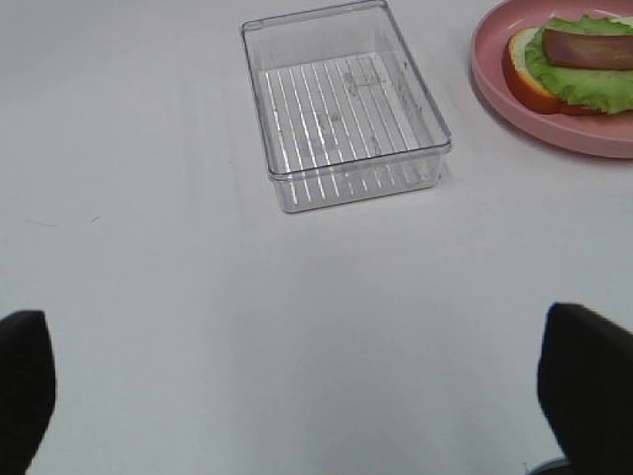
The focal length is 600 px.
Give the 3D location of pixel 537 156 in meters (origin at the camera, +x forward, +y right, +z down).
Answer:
(0.481, 0.173, -0.064)

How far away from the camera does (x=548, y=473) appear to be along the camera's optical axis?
348 millimetres

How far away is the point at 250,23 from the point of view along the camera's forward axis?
52.3cm

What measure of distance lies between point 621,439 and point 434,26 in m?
0.546

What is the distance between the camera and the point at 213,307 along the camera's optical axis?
415mm

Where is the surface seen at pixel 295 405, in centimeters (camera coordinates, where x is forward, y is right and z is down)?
(37.3, -1.3, 10.0)

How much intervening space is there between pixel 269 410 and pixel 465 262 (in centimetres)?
16.6

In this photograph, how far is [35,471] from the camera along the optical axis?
0.358 meters

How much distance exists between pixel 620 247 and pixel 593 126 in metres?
0.113

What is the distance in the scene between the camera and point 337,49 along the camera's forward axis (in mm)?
561

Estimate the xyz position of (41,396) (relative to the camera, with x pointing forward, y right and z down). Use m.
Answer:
(0.115, -0.051, 0.029)

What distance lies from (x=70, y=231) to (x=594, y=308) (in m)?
0.372

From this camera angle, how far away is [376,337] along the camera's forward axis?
39.7cm

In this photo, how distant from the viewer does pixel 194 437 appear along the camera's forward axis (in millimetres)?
365

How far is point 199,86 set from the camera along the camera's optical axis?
552 mm

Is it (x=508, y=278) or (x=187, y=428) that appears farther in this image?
(x=508, y=278)

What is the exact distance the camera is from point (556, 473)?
13.73 inches

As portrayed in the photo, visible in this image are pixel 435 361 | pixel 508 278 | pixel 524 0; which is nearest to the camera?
pixel 435 361

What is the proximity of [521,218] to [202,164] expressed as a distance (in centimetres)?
25.2

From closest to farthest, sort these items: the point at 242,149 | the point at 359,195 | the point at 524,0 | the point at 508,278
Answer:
the point at 508,278 < the point at 359,195 < the point at 242,149 < the point at 524,0

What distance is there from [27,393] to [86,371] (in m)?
0.304

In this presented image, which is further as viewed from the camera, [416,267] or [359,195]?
[359,195]

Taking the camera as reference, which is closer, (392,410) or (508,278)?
(392,410)
